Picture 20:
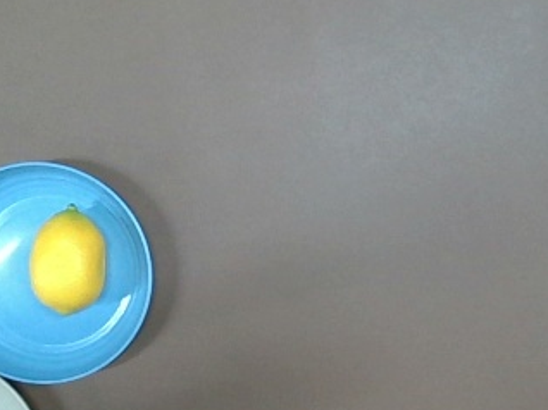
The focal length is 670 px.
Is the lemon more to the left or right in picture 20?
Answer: left
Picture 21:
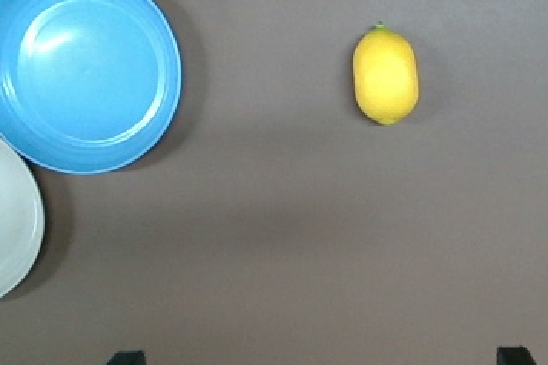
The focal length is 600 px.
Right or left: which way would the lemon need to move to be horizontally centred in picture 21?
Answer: left
